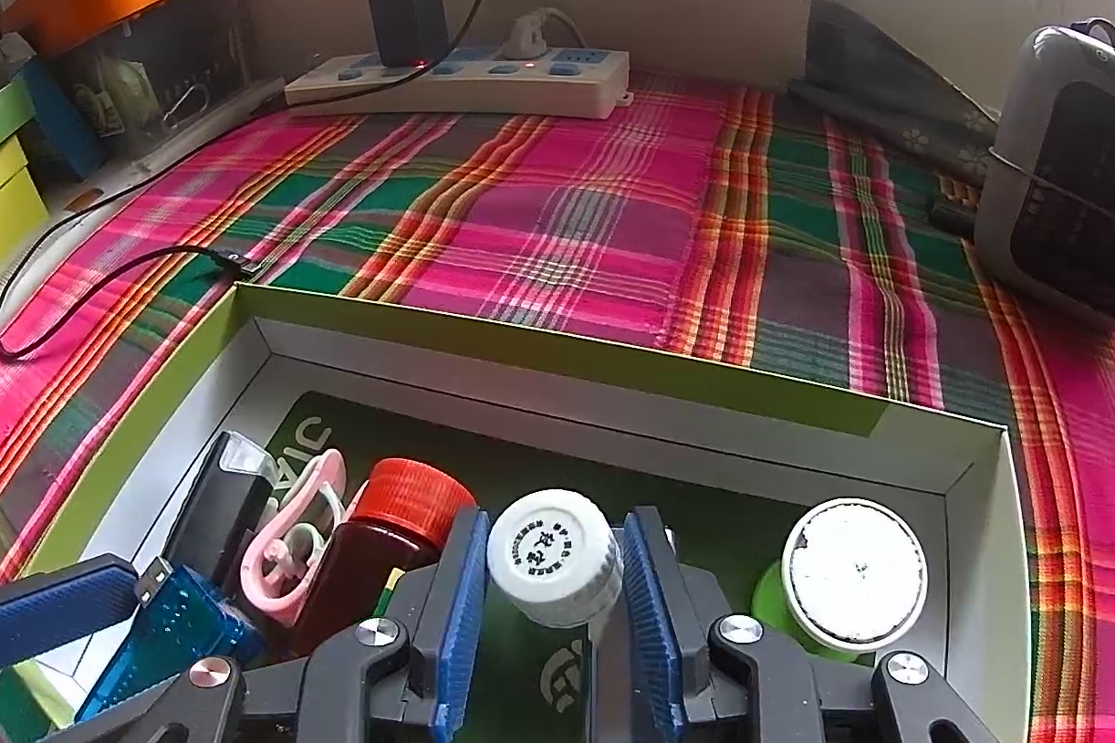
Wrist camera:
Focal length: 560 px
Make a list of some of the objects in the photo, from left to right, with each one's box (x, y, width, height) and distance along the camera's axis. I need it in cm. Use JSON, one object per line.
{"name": "pink scissors", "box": [240, 449, 107, 178], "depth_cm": 11.9}
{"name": "white power strip", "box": [285, 47, 344, 72], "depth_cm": 30.4}
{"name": "brown bottle red cap", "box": [351, 458, 125, 91], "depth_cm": 12.0}
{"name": "green bottle white cap", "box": [487, 489, 134, 139], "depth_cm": 11.1}
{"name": "green bottle white cap", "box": [780, 498, 148, 157], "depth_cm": 9.7}

